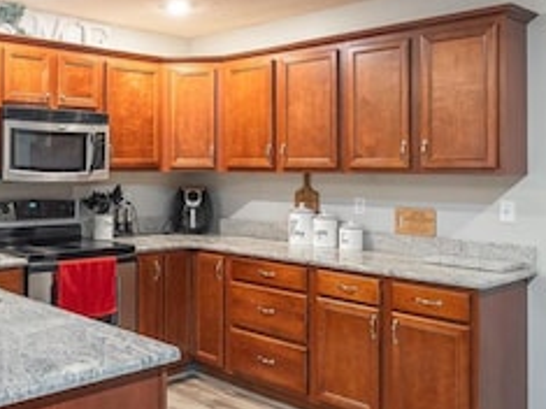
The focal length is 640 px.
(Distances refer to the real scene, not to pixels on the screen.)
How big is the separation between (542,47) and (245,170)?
1845 mm

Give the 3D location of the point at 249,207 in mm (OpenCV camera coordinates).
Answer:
(-218, 26, 5054)

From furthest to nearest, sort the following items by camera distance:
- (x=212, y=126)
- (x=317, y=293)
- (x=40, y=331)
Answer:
(x=212, y=126) > (x=317, y=293) > (x=40, y=331)

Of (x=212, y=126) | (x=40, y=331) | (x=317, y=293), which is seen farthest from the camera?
(x=212, y=126)

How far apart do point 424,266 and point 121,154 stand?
205cm

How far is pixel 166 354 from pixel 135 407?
0.15 m

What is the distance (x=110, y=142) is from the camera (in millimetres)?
4318

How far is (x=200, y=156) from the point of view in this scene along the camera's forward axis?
4753 mm

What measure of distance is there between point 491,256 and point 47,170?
2.60m

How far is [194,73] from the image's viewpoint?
15.6ft

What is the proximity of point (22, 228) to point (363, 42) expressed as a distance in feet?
7.97

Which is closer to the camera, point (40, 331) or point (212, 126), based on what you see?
point (40, 331)

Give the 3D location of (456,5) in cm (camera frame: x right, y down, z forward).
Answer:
(98, -113, 406)

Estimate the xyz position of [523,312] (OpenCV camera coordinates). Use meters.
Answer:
(1.24, 0.56, 3.86)

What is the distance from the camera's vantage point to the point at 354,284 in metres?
3.73

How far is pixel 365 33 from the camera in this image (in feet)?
13.2

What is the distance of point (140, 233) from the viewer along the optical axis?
4950 mm

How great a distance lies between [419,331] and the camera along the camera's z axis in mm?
3533

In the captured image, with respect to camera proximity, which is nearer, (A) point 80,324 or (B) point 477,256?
(A) point 80,324

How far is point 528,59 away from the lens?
3.85 meters

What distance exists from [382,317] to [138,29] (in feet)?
9.19

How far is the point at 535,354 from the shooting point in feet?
12.7
